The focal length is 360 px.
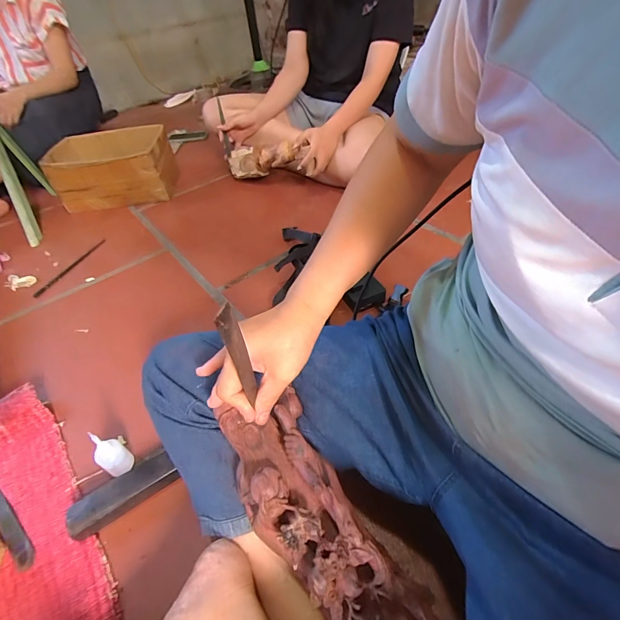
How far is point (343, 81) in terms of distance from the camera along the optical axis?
112.3 cm

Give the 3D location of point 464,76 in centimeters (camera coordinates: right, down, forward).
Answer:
(10.0, -15.1, 23.4)

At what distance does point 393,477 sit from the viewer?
363mm

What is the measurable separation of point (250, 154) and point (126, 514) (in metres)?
0.935

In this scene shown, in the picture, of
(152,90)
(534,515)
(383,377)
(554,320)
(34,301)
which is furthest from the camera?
(152,90)

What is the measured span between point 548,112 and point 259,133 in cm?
110.2

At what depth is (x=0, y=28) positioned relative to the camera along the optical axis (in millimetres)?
1152

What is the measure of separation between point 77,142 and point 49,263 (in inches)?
17.21

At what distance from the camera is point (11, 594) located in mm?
429

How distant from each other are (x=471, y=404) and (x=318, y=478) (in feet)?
0.515

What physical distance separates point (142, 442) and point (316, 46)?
3.923ft

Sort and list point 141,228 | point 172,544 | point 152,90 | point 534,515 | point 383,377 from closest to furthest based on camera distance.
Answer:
point 534,515, point 383,377, point 172,544, point 141,228, point 152,90

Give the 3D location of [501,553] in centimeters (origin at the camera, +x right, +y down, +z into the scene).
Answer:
(14.2, 18.0, 26.7)

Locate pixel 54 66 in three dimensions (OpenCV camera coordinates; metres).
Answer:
(-0.859, -0.820, 1.217)

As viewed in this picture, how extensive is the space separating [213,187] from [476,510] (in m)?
1.112

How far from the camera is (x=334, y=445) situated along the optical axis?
0.387 metres

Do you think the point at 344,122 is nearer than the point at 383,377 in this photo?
No

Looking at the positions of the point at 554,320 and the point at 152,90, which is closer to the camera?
the point at 554,320

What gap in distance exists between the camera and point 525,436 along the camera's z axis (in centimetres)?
24.7

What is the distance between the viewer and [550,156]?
18.2 centimetres

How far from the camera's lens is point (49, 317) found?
2.534ft

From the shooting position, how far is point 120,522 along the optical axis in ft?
1.557

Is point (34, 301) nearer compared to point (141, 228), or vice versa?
point (34, 301)
